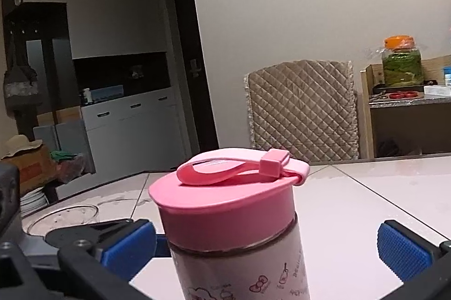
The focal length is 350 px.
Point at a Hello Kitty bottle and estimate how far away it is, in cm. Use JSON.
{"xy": [227, 206], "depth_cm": 16.7}
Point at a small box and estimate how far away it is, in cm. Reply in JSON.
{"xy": [36, 167], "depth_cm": 184.7}
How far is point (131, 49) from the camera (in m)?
2.666
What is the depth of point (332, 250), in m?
0.359
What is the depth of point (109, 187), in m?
0.728
